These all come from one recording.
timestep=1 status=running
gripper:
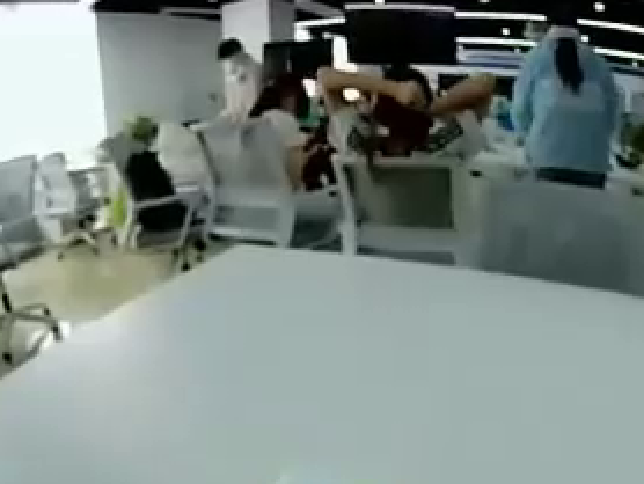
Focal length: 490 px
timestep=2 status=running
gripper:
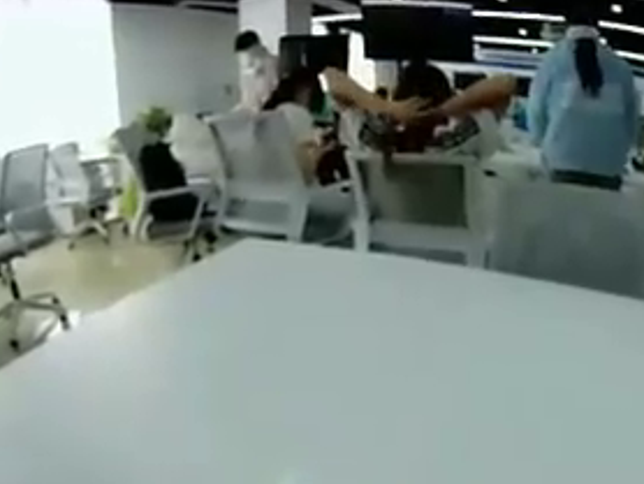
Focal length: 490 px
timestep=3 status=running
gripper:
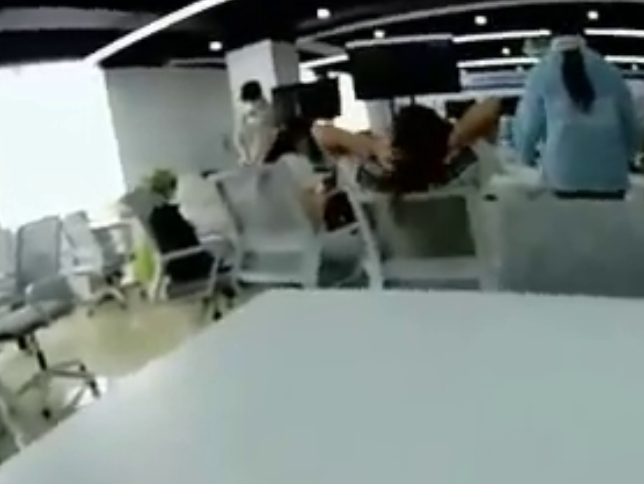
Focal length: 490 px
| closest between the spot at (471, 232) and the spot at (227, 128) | The spot at (471, 232) |
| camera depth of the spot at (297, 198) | 203.2 cm |
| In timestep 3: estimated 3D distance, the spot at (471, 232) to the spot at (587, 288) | 82.4 cm |
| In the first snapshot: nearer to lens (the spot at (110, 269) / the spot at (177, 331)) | The spot at (177, 331) |
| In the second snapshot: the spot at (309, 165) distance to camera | 203.4 cm |
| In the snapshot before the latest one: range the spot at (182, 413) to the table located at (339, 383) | 17.0 cm |
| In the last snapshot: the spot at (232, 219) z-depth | 226.6 cm |
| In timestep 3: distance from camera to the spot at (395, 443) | 47.1 cm |
